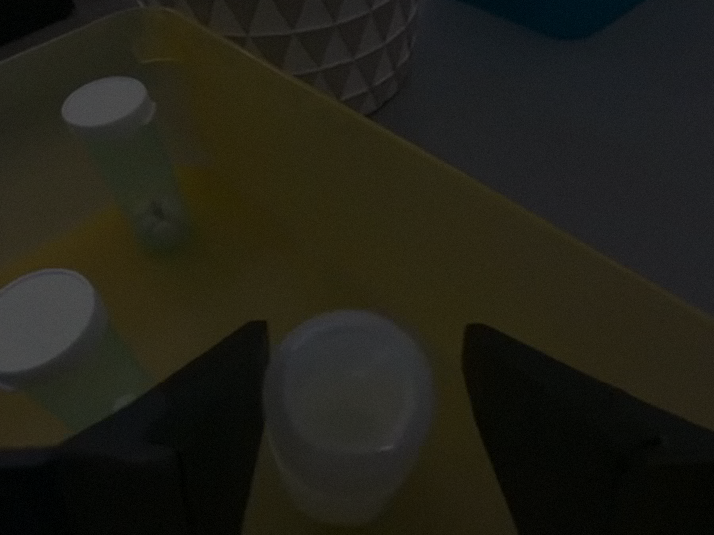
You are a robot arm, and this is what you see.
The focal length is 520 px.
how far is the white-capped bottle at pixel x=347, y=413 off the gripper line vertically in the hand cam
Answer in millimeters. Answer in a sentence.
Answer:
Move 4 millimeters down.
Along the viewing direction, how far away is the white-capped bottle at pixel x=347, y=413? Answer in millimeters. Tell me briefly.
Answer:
94 millimeters.
